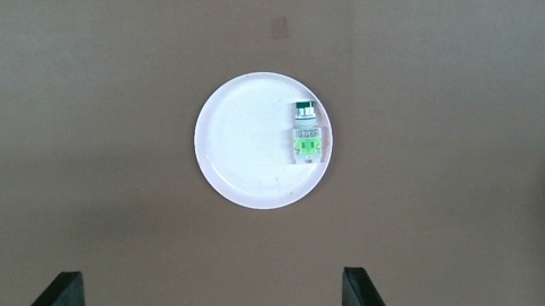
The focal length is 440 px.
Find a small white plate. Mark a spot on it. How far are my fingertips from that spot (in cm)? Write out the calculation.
Where the fingertips would meet: at (216, 278), depth ≈ 16.4 cm
Small white plate: at (246, 120), depth ≈ 59.9 cm
Forward = object depth - fingertip depth = 59.9 - 16.4 = 43.5 cm
Right of the fingertips ≈ 1.4 cm
Down from the fingertips ≈ -5.3 cm
Total distance = √(forward² + right² + down²) = √(43.5² + 1.4² + (-5.3)²) = 43.8 cm
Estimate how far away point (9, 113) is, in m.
0.62
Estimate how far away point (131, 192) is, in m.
0.62
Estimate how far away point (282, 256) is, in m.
0.61
